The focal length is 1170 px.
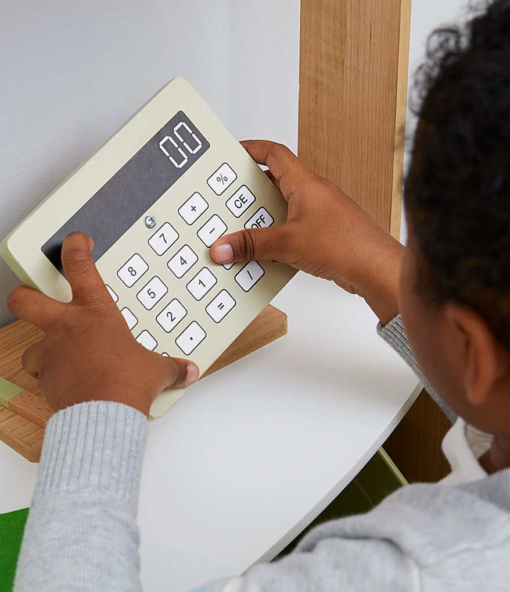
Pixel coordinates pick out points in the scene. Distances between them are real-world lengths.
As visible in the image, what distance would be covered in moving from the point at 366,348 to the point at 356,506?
168mm

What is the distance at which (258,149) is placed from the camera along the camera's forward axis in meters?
0.89

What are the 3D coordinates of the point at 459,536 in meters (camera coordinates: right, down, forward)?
(0.09, 0.10, 0.48)

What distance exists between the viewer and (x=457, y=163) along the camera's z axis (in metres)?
0.46

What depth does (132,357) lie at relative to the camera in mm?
713

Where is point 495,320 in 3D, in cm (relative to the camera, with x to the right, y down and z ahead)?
(10, 1, 48)

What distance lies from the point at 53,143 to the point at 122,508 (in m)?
0.39

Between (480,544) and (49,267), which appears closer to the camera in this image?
(480,544)

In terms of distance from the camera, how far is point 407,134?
2.71 feet

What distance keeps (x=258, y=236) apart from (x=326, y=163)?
0.18 meters

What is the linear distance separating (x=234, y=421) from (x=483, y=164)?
40 centimetres

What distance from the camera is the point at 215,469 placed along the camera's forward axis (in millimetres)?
770

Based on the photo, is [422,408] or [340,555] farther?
[422,408]

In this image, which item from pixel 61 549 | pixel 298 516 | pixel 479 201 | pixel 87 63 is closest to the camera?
pixel 479 201

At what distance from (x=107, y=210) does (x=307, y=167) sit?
0.21 metres

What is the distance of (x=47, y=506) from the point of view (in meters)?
0.60

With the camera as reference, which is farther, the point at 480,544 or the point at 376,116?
the point at 376,116

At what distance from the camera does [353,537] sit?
20.6 inches

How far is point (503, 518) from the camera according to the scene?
1.61 feet

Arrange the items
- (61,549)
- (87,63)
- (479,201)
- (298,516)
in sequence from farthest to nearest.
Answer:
1. (87,63)
2. (298,516)
3. (61,549)
4. (479,201)

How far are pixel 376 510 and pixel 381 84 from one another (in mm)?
477

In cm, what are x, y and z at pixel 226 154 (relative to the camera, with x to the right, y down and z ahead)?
(-2, -10, 86)

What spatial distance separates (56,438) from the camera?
633 millimetres
